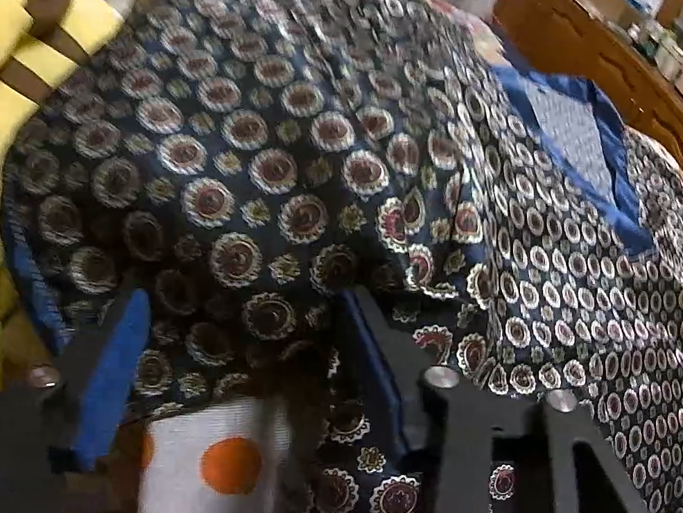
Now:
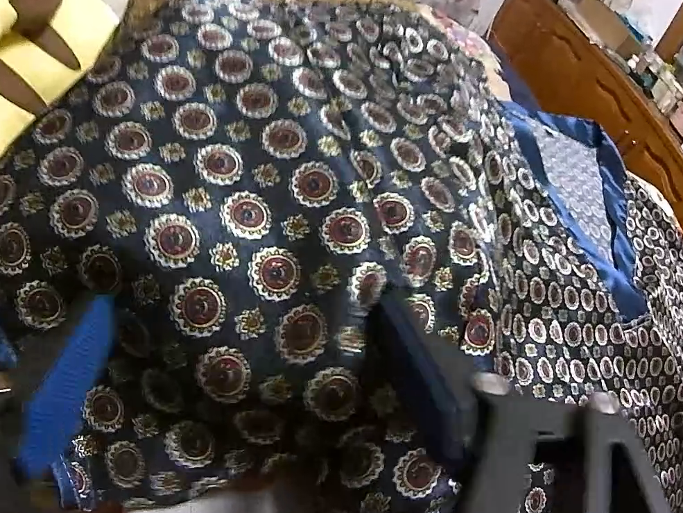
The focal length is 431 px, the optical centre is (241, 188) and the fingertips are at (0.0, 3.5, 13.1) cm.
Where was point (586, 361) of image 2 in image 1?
[594, 290]
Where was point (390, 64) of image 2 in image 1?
[370, 22]
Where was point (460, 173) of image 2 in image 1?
[438, 102]
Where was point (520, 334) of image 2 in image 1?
[521, 260]
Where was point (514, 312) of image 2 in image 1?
[512, 238]
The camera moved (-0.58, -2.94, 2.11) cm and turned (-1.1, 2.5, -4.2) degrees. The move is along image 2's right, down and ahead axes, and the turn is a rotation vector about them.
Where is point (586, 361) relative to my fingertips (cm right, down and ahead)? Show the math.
Match in image 1: (594, 290)
Lens distortion: too large to triangulate
Depth ≈ 17.8 cm
Right of the camera ≈ 20.5 cm
Down from the camera ≈ 10.3 cm
Offset = (right, down, depth) − fingertips = (20.5, 10.3, 17.8) − (0.0, 3.5, 13.1) = (20.5, 6.8, 4.7) cm
If I closed now, would that point be between the fingertips? no
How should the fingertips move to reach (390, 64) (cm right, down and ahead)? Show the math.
Match in image 1: (370, 22)
Lens distortion: too large to triangulate
Depth ≈ 20.1 cm
Right of the camera ≈ 7.5 cm
Down from the camera ≈ -6.2 cm
Offset = (right, down, depth) − fingertips = (7.5, -6.2, 20.1) − (0.0, 3.5, 13.1) = (7.5, -9.7, 7.0) cm
If I closed now, would that point be between the fingertips? no
